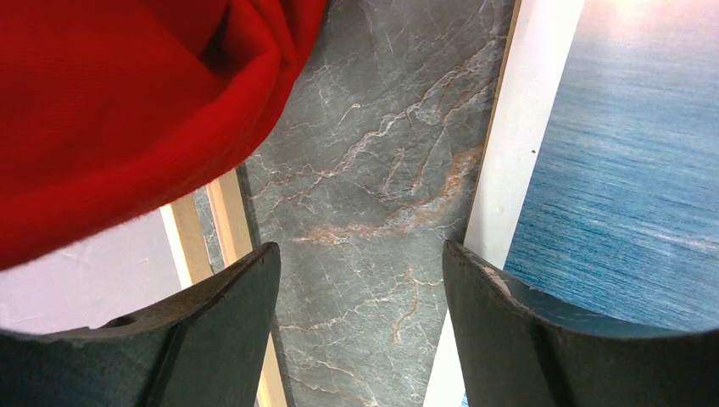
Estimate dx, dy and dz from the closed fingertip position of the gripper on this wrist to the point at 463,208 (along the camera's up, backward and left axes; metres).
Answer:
(0.017, 0.006, -0.040)

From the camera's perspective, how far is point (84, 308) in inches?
9.93

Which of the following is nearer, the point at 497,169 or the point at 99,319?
the point at 497,169

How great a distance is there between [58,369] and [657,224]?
0.474 feet

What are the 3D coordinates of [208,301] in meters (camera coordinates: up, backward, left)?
(-0.023, -0.087, 0.037)

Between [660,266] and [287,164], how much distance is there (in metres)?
0.156

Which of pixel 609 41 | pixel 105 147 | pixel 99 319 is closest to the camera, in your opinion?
pixel 105 147

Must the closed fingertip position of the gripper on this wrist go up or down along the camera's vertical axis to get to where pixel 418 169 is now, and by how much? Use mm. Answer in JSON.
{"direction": "up", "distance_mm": 33}

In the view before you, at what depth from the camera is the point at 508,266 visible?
139 mm

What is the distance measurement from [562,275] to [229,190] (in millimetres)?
162

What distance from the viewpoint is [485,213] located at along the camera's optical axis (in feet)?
0.453

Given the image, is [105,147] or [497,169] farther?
[497,169]

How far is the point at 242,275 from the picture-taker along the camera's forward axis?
0.105 m

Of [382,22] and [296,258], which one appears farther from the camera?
[296,258]

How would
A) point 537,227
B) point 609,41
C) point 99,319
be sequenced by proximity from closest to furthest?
point 609,41, point 537,227, point 99,319

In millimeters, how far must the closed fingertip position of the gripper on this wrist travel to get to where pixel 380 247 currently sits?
23

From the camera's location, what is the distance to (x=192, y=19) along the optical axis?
99mm

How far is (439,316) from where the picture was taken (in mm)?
164

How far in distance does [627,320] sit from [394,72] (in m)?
0.120

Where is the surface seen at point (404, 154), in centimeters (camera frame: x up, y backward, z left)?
(2.0, -15.0, -1.6)

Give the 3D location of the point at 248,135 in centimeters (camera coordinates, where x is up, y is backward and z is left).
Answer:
(1.9, -9.8, 3.1)

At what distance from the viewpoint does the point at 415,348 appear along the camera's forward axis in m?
0.176

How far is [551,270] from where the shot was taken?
0.432ft

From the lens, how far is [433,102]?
0.449ft

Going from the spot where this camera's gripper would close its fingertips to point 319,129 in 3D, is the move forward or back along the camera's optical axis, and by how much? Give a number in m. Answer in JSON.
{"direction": "forward", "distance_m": 0.019}

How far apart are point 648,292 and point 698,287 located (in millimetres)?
12

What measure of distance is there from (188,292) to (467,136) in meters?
0.104
